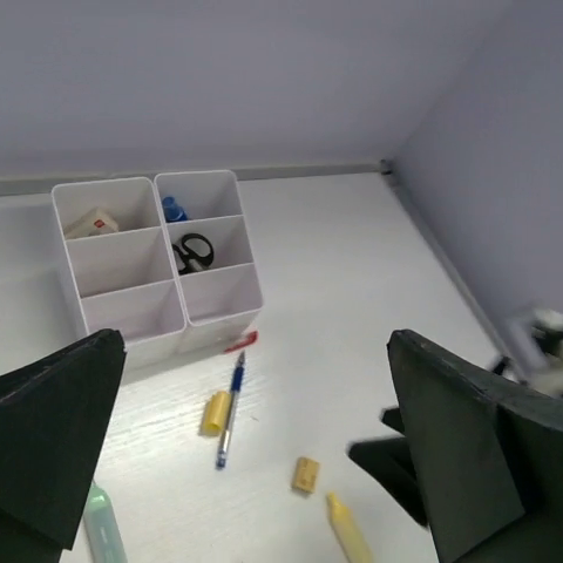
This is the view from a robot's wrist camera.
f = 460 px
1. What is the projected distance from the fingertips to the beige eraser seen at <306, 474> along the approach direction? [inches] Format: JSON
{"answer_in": 2.8}
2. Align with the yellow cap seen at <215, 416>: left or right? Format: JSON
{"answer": "left"}
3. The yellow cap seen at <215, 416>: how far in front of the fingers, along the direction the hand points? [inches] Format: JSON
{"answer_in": 4.5}
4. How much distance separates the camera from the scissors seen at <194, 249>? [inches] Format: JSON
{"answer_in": 19.9}
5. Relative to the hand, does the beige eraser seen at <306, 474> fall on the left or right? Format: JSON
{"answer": "right"}
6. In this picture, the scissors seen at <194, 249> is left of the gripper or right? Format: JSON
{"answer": "left"}
